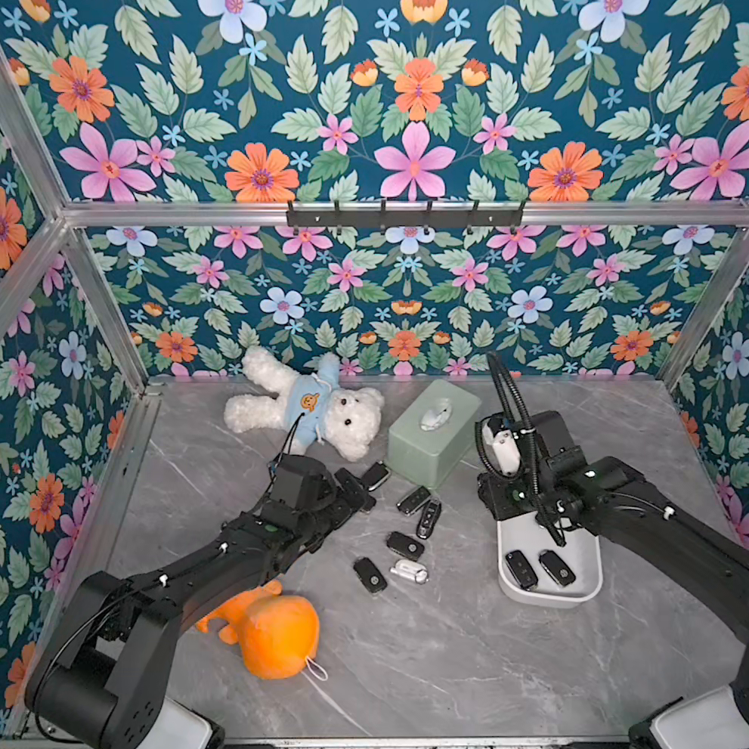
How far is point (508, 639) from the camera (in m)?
0.873
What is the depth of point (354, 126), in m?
0.849
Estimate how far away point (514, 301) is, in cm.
111.3
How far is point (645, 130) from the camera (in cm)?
85.7
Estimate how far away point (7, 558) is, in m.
0.855
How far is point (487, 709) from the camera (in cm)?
80.9
